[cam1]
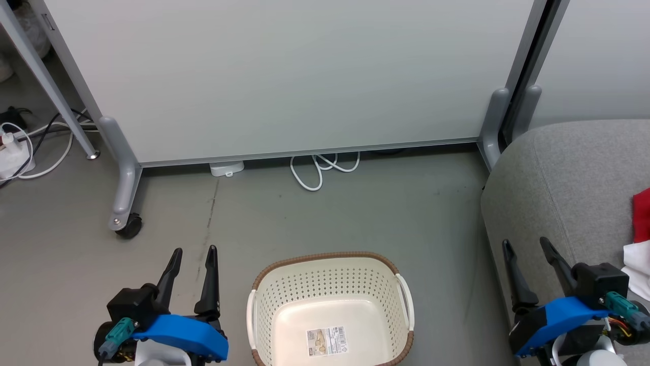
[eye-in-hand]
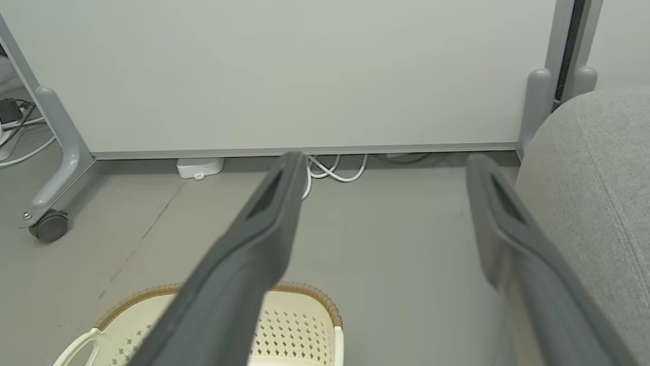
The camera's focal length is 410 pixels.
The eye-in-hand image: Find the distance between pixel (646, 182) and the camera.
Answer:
Roughly 289 mm.
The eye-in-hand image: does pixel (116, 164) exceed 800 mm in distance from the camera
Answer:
Yes.
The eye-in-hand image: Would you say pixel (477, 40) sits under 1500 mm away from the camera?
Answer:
Yes.
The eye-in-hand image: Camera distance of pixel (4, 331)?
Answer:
Roughly 737 mm.
